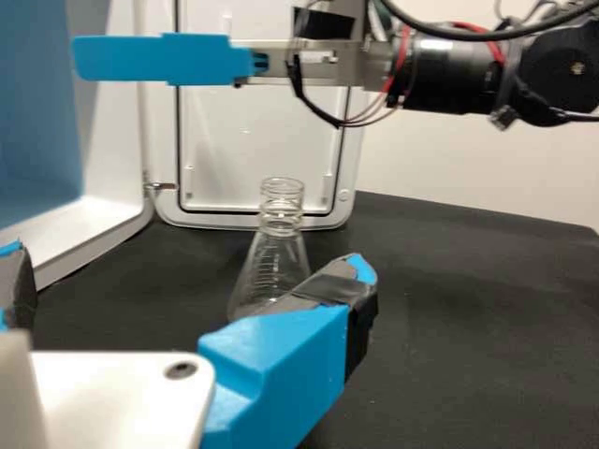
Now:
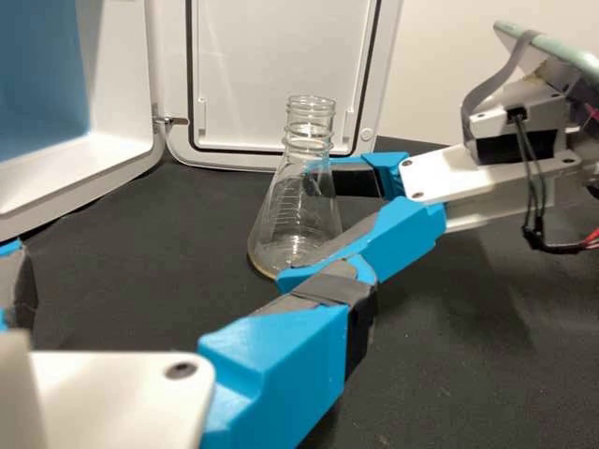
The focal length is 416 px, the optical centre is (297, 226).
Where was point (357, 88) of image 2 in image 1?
[332, 154]
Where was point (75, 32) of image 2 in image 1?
[73, 108]
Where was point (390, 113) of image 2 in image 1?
[367, 171]
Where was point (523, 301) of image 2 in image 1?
[484, 357]
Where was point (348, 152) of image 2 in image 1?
[327, 211]
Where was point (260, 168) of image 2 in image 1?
[244, 227]
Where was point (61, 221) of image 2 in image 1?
[53, 287]
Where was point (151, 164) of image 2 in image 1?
[141, 225]
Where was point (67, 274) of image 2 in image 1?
[58, 341]
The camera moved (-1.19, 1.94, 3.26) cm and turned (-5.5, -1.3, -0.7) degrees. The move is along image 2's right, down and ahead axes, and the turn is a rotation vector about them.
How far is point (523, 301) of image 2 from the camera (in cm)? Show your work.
Match in image 1: (484, 357)
Lens distortion: small
With the camera's turn undone = (484, 357) rotated by (5.5, 1.3, 0.7) degrees = (489, 318)
Parallax in x = 489 - 523 = -34 px
Pixels from centre = 489 - 297 = 192 px
Depth = (focal length * move right - pixels from centre * move ahead) / parallax = (416 * (-1.19) - 192 * 3.26) / (-34) = (-495.04 - 625.92) / (-34) = -1120.96 / (-34) = 33.0 cm
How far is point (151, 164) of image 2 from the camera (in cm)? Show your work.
Match in image 1: (141, 225)
Lens distortion: small
With the camera's turn undone = (141, 225) rotated by (5.5, 1.3, 0.7) degrees = (151, 183)
Parallax in y = 183 - 164 = 19 px
Pixels from centre = 183 - 226 = -43 px
Depth = (focal length * move down - pixels from centre * move ahead) / parallax = (416 * 1.94 - (-43) * 3.26) / 19 = (807.04 - (-140.18)) / 19 = 947.22 / 19 = 49.9 cm
